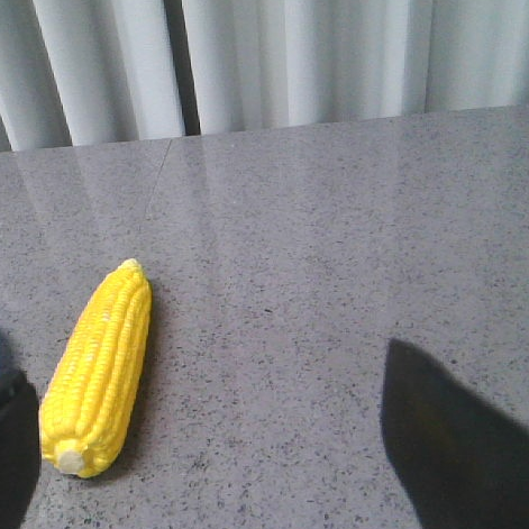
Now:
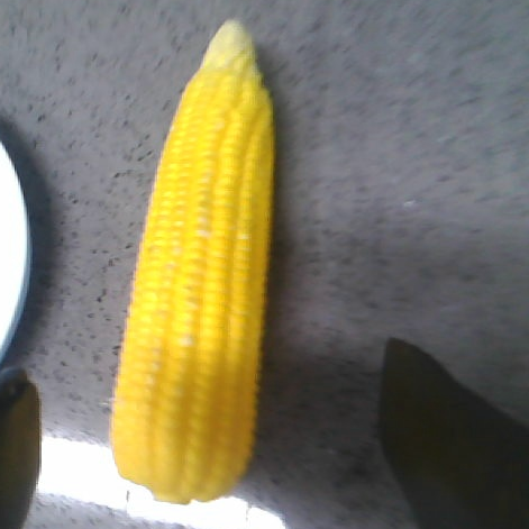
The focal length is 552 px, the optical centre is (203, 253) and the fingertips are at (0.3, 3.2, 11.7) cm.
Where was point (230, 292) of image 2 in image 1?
[117, 345]
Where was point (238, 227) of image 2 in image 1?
[125, 321]
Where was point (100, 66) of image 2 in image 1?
[56, 295]
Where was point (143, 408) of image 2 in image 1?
[61, 388]
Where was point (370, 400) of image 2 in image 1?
[205, 426]
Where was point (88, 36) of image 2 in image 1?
[51, 284]
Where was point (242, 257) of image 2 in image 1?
[126, 332]
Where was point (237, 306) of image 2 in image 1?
[120, 351]
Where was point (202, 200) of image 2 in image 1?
[106, 308]
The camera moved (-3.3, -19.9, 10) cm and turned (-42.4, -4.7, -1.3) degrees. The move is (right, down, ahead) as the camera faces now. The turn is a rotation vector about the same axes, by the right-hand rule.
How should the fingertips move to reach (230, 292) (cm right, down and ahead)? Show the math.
In image 1: (117, 345)
Lens distortion: small
Without the rotation = (117, 345) rotated by (42.4, 4.7, 1.3) degrees = (157, -105)
Disparity in y = -105 - 292 = -397 px
Pixels from centre = -105 - 253 = -358 px
Depth = (focal length * move down - pixels from centre * move ahead) / disparity = (552 * (-19.9) - (-358) * 10) / (-397) = (-10984.8 - (-3580)) / (-397) = -7404.8 / (-397) = 18.7 cm
Right of the camera = (x - centre x) * depth / focal length = (230 - 203) * 18.7 / 552 = 0.9 cm
Down from the camera = (y - centre y) * depth / focal length = (292 - 253) * 18.7 / 552 = 1.3 cm
From the fingertips = (right, down, depth) - fingertips = (0.9, 1.3, 18.7) - (0.3, 3.2, 11.7) = (0.6, -1.9, 7.0) cm
Between the fingers? no
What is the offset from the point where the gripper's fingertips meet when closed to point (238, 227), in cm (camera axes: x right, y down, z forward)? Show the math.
In image 1: (125, 321)
Lens distortion: small
Without the rotation = (125, 321) rotated by (42.4, 4.7, 1.3) degrees = (165, -139)
Disparity in y = -139 - 227 = -366 px
Pixels from centre = -139 - 253 = -392 px
Depth = (focal length * move down - pixels from centre * move ahead) / disparity = (552 * (-19.9) - (-392) * 10) / (-366) = (-10984.8 - (-3920)) / (-366) = -7064.8 / (-366) = 19.3 cm
Right of the camera = (x - centre x) * depth / focal length = (238 - 203) * 19.3 / 552 = 1.2 cm
Down from the camera = (y - centre y) * depth / focal length = (227 - 253) * 19.3 / 552 = -0.9 cm
From the fingertips = (right, down, depth) - fingertips = (1.2, -0.9, 19.3) - (0.3, 3.2, 11.7) = (0.9, -4.1, 7.6) cm
Between the fingers? no
